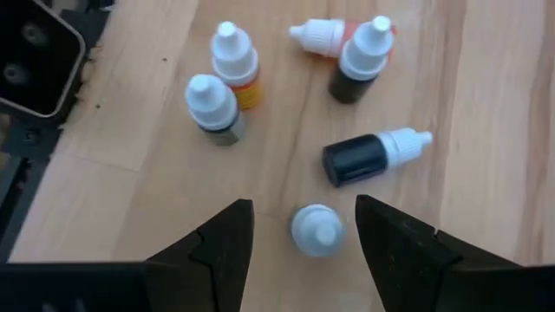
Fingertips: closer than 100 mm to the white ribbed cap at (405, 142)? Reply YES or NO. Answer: YES
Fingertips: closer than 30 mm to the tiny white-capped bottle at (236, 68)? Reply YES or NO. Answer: NO
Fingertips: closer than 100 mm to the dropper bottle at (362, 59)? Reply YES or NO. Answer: YES
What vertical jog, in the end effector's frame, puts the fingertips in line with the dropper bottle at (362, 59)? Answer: up: 53 mm
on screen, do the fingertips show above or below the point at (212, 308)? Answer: above
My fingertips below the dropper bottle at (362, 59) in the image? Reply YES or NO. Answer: YES
